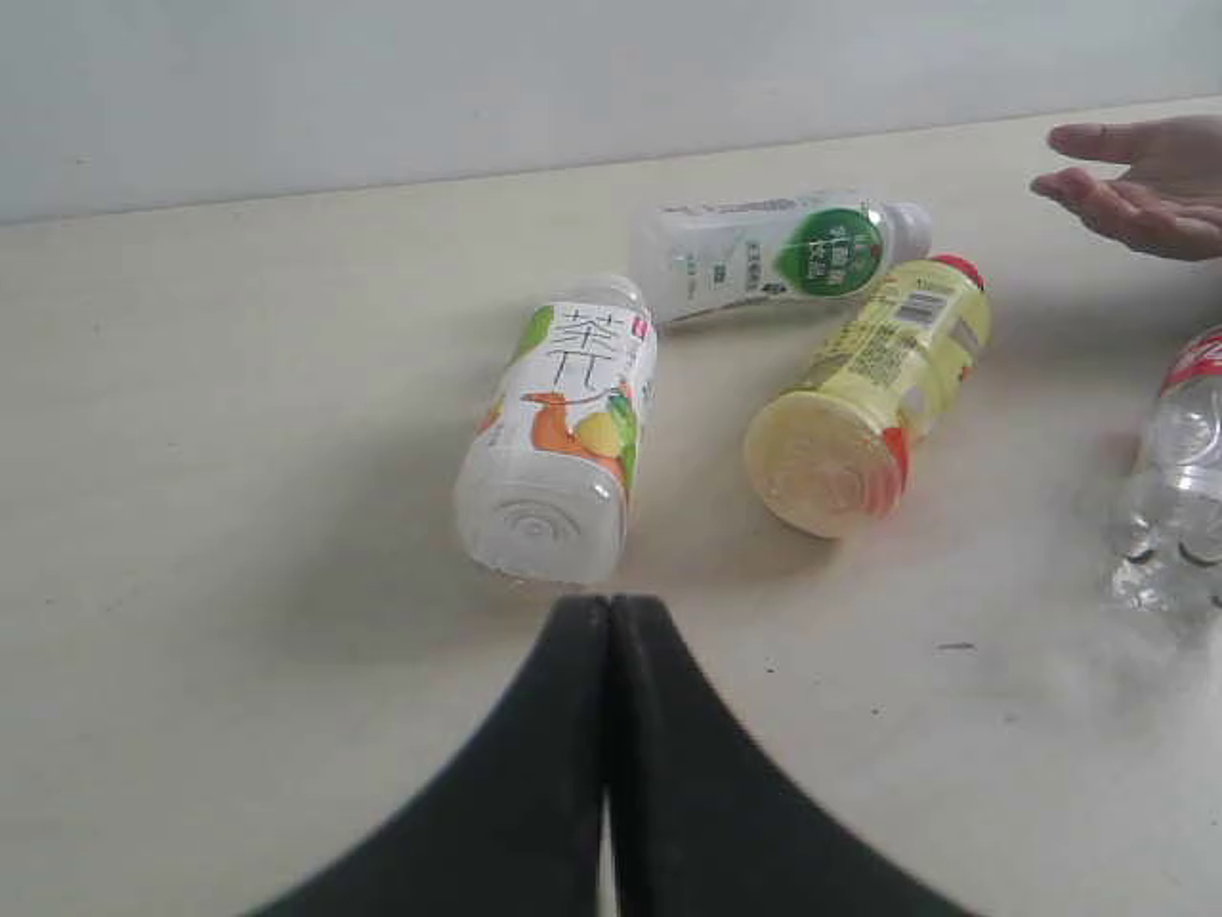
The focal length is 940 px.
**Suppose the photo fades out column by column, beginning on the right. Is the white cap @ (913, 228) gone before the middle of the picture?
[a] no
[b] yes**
b

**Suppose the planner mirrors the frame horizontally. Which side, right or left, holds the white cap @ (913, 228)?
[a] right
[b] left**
b

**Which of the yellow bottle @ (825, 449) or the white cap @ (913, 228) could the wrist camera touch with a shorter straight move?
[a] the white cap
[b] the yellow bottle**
b

